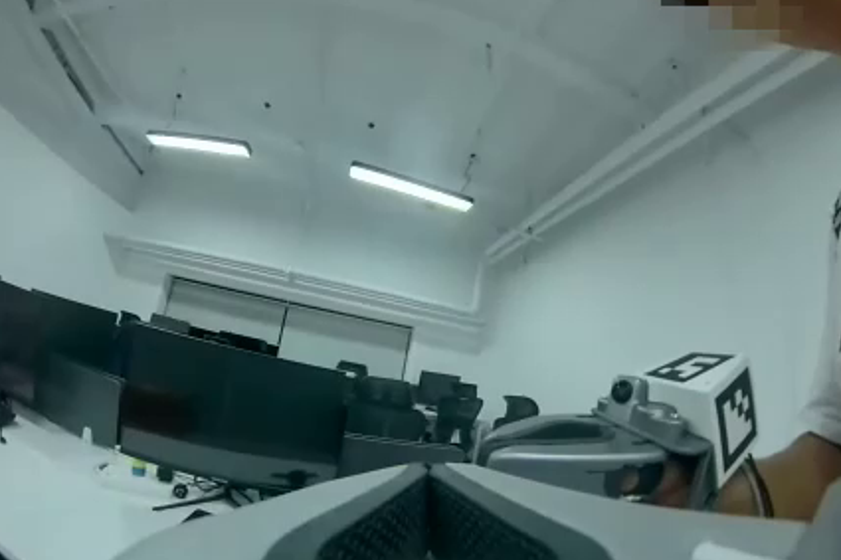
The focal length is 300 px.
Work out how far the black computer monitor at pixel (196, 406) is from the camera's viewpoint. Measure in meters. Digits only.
0.650
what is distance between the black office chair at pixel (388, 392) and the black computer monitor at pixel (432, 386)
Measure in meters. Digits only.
1.970
